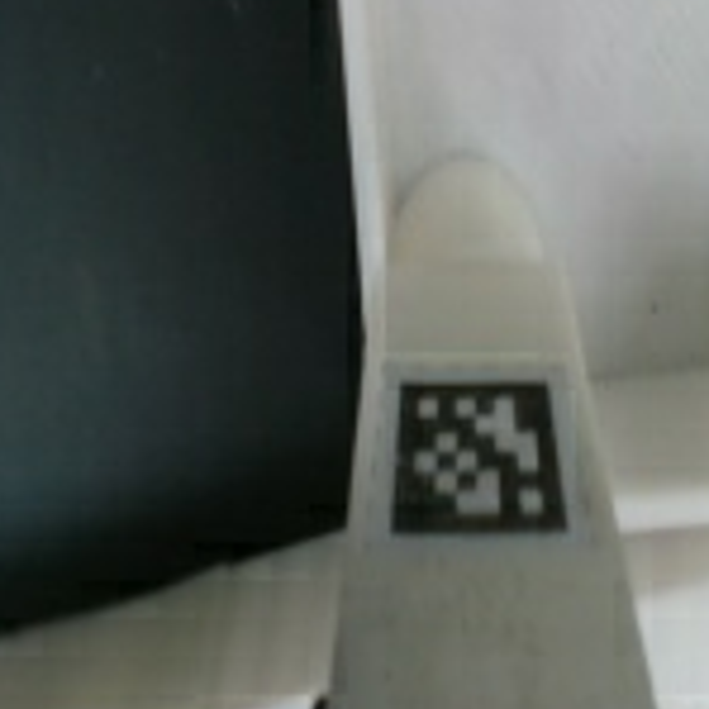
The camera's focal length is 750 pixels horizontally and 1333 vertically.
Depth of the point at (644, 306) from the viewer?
14.7 cm
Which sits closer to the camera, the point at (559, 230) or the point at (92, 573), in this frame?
the point at (559, 230)
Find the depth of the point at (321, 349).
15.8 cm
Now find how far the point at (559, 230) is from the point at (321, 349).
5.0 cm
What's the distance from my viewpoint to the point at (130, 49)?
14.6 cm
